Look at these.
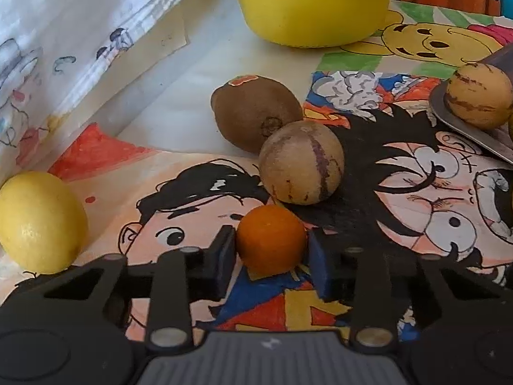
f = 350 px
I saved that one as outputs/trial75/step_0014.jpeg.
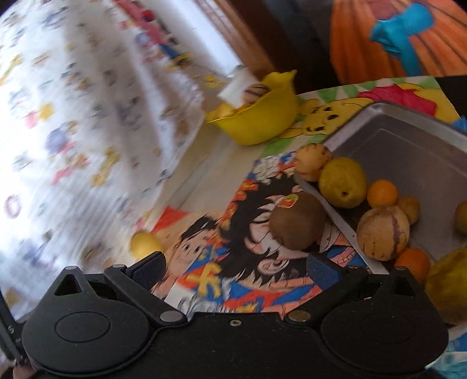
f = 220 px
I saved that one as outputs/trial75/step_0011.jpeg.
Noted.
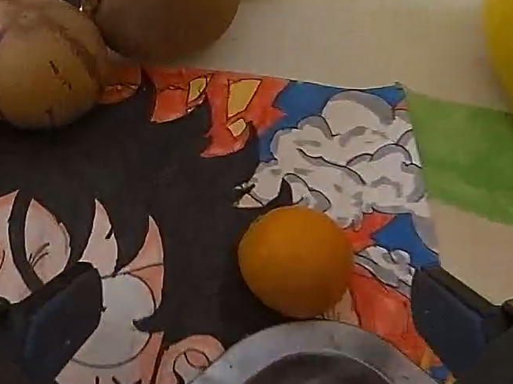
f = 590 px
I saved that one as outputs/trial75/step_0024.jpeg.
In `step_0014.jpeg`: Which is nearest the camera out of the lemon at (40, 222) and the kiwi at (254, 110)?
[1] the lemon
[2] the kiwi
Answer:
1
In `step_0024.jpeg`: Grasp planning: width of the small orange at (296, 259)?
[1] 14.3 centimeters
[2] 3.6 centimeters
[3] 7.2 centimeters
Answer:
2
